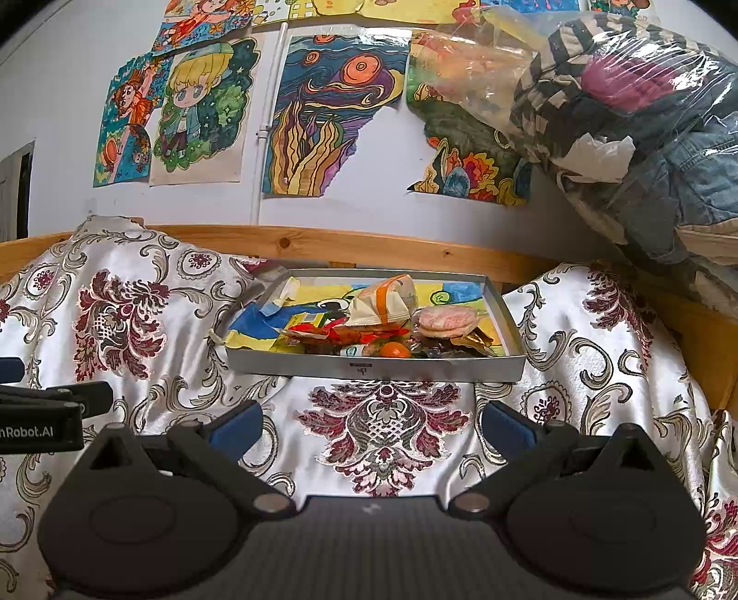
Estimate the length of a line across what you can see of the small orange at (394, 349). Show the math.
Real size ≈ 3.2 cm
Endpoints: (380, 349), (409, 349)
Size in the image = 409 − 380 = 29 px
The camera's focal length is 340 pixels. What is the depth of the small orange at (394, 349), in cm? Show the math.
Distance = focal length × real size / size in the image = 340 × 3.2 / 29 = 37.5 cm
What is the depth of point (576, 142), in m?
0.32
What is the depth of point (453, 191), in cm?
60.7
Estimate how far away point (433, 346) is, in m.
0.39
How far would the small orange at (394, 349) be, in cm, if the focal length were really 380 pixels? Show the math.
Distance = focal length × real size / size in the image = 380 × 3.2 / 29 = 41.9 cm
